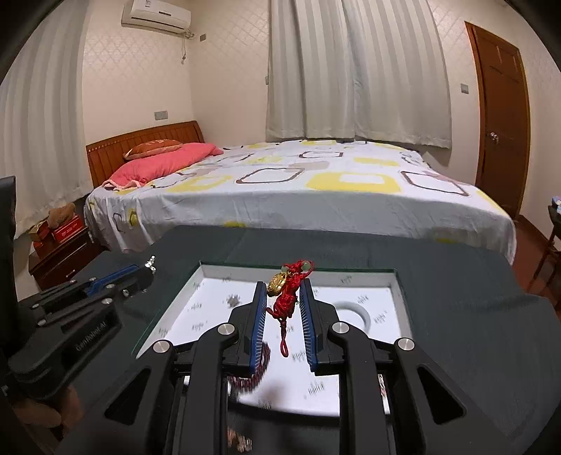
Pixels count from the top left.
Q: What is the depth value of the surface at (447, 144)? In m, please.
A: ~1.317 m
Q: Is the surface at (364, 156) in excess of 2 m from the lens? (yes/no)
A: No
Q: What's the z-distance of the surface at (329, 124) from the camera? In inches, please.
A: ~62.9 in
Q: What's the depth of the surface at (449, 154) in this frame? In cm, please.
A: ~138.7 cm
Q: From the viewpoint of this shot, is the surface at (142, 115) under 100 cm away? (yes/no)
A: No
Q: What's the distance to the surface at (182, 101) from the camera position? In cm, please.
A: ~175.0 cm
